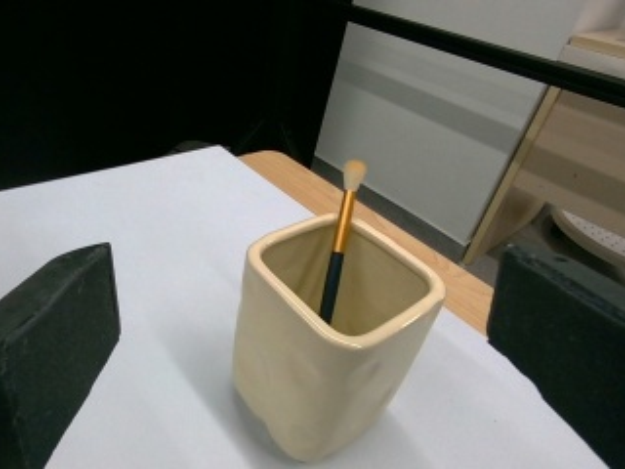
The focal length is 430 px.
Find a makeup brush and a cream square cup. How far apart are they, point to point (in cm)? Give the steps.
Makeup brush: pixel (354, 167), depth ≈ 23.6 cm
Cream square cup: pixel (321, 372), depth ≈ 18.0 cm
Offset in the image plane ≈ 9.9 cm
Depth offset = 23.6 − 18.0 = 5.6 cm
Total distance = √(offset in the image plane² + depth offset²) = √(9.9² + 5.6²) = 11.4 cm
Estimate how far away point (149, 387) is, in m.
0.26
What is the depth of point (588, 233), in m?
1.52
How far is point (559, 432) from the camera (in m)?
0.27
